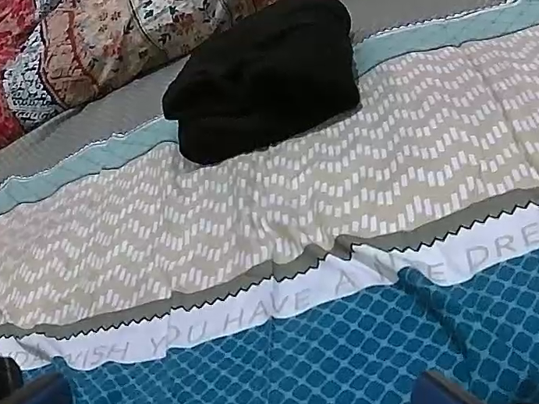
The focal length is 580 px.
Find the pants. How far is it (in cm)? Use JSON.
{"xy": [264, 83], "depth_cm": 52.7}
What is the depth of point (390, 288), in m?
0.33
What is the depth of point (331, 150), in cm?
50.1
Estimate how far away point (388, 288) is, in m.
0.33
